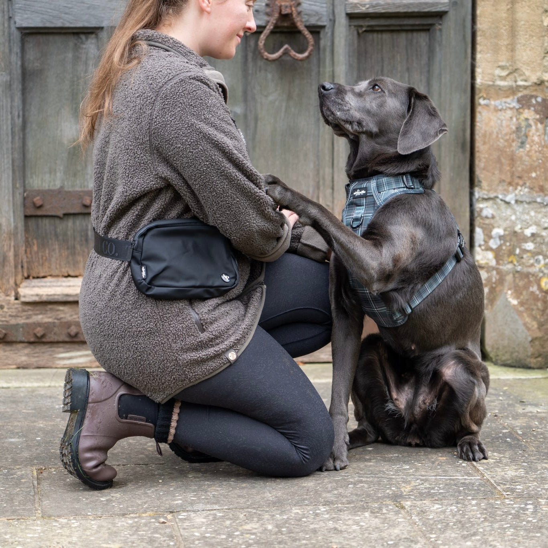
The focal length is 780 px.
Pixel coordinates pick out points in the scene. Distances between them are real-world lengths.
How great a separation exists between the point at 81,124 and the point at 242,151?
617mm

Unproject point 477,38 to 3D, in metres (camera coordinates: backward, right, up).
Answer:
(-3.93, 1.02, 1.19)

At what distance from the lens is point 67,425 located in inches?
94.8

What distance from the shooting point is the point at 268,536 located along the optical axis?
2.03 m

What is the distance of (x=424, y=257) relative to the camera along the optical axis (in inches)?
108

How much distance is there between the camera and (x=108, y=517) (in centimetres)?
216

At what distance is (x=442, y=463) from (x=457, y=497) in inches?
13.5

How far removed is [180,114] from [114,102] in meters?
0.25

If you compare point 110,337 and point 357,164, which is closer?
point 110,337

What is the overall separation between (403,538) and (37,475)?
120 cm

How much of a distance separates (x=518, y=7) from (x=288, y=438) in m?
2.57

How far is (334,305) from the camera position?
2803 millimetres

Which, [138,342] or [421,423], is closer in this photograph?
[138,342]

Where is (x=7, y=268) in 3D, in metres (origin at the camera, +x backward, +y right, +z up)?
(-4.01, -1.37, 0.03)

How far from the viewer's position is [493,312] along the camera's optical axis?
405cm

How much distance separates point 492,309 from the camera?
159 inches

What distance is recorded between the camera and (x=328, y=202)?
4.13 m

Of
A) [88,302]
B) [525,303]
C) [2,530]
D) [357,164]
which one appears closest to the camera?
[2,530]

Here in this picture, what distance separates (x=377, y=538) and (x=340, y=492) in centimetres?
35

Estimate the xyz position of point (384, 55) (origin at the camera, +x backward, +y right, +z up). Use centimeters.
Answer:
(-405, 57, 114)

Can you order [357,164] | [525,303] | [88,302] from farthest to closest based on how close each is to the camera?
1. [525,303]
2. [357,164]
3. [88,302]

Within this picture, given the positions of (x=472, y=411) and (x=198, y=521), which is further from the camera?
(x=472, y=411)

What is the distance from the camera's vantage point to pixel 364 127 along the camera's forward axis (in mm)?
2951
